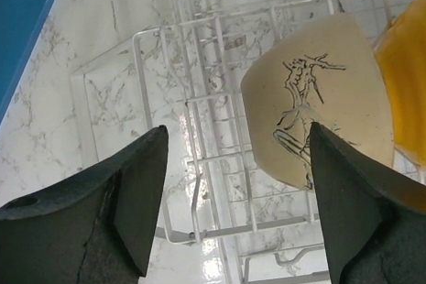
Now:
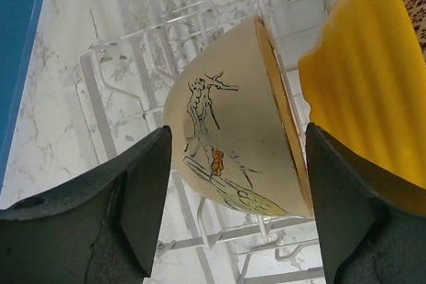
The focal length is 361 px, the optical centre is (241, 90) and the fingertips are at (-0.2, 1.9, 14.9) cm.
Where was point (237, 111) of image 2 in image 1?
[343, 87]
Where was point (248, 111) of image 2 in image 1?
[356, 88]
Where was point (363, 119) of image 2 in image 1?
out of view
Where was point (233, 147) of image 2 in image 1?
[335, 120]
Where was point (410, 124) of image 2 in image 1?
out of view
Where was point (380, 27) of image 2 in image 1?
out of view
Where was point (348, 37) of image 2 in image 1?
out of view
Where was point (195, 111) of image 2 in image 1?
[296, 87]
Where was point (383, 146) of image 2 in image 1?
out of view
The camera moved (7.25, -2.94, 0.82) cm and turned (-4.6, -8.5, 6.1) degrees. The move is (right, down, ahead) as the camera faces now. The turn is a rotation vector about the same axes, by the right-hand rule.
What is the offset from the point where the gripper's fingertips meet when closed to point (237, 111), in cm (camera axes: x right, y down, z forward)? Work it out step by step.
Same point in image 1: (343, 87)
Lens distortion: small
With the camera's turn undone = (343, 87) rotated by (4.6, 8.5, -6.1) degrees = (402, 42)
Shift in x = 402 − 237 = 165 px
Pixels from centre = 402 − 241 = 161 px
Depth = (focal length × move right − pixels from centre × move ahead) / shift = (361 × 7.25 − 161 × 0.82) / 165 = (2617.25 − 132.02) / 165 = 2485.23 / 165 = 15.1 cm
Right of the camera = (x − centre x) × depth / focal length = (237 − 241) × 15.1 / 361 = -0.2 cm
Down from the camera = (y − centre y) × depth / focal length = (111 − 90) × 15.1 / 361 = 0.9 cm
From the fingertips = (right, down, depth) − fingertips = (-0.2, 0.9, 15.1) − (-0.2, 1.9, 14.9) = (0.0, -1.0, 0.2) cm
Would the fingertips close on that exact spot? maybe
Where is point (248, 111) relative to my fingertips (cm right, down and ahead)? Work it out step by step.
Same point in image 1: (356, 88)
Lens distortion: small
With the camera's turn undone = (356, 88) rotated by (4.6, 8.5, -6.1) degrees = (417, 42)
Shift in x = 417 − 248 = 169 px
Pixels from centre = 417 − 241 = 176 px
Depth = (focal length × move right − pixels from centre × move ahead) / shift = (361 × 7.25 − 176 × 0.82) / 169 = (2617.25 − 144.32) / 169 = 2472.93 / 169 = 14.6 cm
Right of the camera = (x − centre x) × depth / focal length = (248 − 241) × 14.6 / 361 = 0.3 cm
Down from the camera = (y − centre y) × depth / focal length = (111 − 90) × 14.6 / 361 = 0.8 cm
From the fingertips = (right, down, depth) − fingertips = (0.3, 0.8, 14.6) − (-0.2, 1.9, 14.9) = (0.5, -1.1, -0.3) cm
Would the fingertips close on that exact spot? maybe
